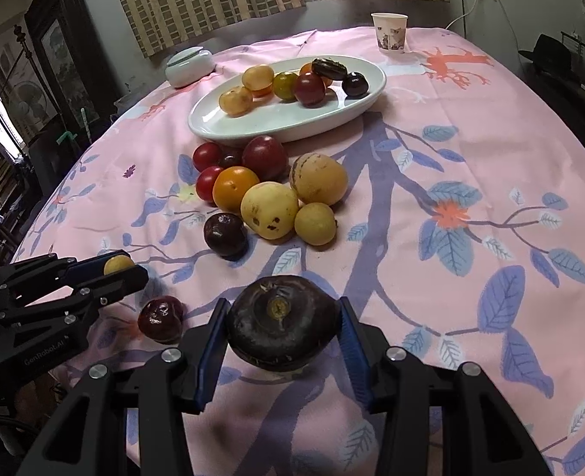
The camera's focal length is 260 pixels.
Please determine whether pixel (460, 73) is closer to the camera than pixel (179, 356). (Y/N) N
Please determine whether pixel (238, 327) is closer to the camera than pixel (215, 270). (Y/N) Y
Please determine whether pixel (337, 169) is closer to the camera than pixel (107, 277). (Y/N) N
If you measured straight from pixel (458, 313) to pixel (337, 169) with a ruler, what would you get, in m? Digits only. 0.117
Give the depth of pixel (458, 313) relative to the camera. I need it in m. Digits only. 0.118
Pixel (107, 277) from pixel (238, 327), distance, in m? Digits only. 0.098
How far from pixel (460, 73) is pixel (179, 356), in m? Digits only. 0.459
